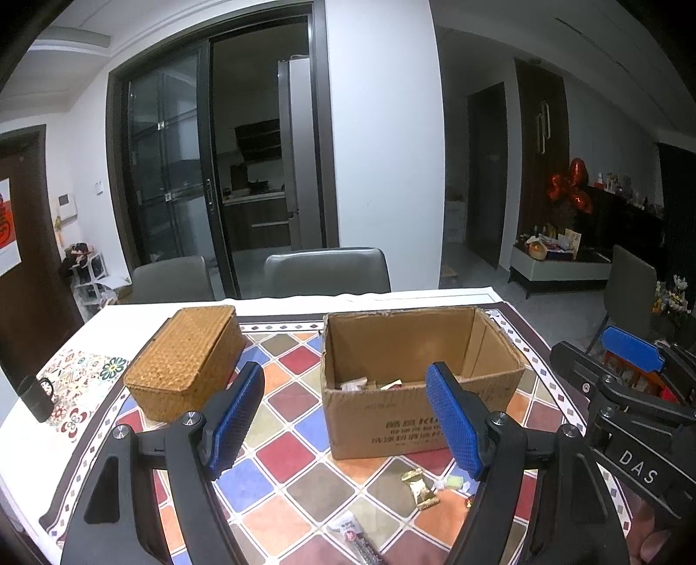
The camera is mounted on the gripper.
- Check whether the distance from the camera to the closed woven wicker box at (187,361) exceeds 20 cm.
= Yes.
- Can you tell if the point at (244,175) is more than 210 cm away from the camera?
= Yes.
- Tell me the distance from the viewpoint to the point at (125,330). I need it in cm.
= 62.4
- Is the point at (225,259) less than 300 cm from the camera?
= Yes.
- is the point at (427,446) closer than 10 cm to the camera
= No.
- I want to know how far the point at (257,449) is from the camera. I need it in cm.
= 33.4
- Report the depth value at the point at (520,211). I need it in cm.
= 205.8
